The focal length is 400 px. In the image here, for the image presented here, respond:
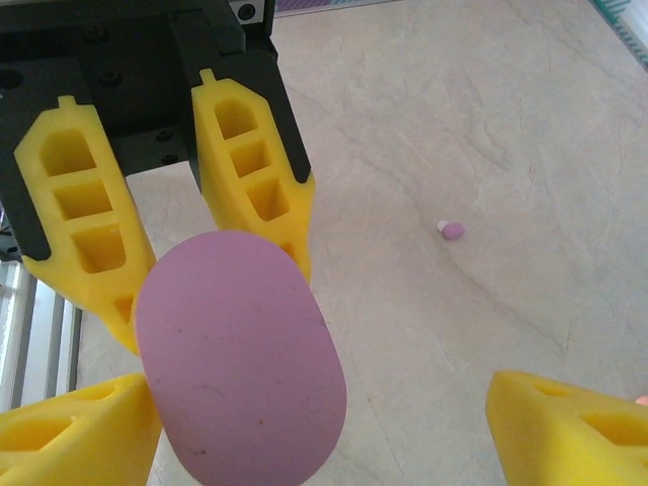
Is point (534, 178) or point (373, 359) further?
point (534, 178)

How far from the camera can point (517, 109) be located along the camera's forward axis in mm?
488

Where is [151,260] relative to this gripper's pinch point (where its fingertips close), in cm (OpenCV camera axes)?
(-4.4, -3.1, 0.7)

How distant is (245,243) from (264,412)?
0.037m

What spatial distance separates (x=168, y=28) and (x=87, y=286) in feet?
0.237

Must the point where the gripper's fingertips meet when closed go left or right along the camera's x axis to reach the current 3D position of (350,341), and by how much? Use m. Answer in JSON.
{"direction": "right", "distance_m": 0.027}

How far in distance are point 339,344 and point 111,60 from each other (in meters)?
0.301

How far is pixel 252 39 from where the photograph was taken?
0.138m

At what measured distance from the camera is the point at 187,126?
0.131 m

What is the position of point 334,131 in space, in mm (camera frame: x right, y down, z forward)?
(18, -136, 478)

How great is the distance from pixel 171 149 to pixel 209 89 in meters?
0.057

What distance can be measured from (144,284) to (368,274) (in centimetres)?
32.0

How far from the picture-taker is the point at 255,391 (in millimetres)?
83

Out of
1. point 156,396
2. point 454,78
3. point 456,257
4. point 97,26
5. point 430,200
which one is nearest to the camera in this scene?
point 156,396

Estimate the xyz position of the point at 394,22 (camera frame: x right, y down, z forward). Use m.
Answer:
(0.108, -0.318, 0.567)

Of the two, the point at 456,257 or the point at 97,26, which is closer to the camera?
the point at 97,26

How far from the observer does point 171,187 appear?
1.462ft

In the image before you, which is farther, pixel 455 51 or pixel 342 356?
pixel 455 51

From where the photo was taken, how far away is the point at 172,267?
0.089 metres

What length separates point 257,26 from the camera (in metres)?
0.134

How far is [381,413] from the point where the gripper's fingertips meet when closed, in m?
0.272

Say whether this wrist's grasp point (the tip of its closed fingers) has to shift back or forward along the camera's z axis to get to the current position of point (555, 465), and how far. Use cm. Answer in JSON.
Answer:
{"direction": "back", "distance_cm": 2.5}

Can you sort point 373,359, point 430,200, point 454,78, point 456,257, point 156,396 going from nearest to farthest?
point 156,396 < point 373,359 < point 456,257 < point 430,200 < point 454,78

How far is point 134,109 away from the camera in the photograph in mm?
131

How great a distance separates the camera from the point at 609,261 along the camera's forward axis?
15.54 inches

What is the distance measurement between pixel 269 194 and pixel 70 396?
0.067 metres

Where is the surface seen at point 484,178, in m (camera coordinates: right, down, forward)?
(0.184, -0.073, 0.442)
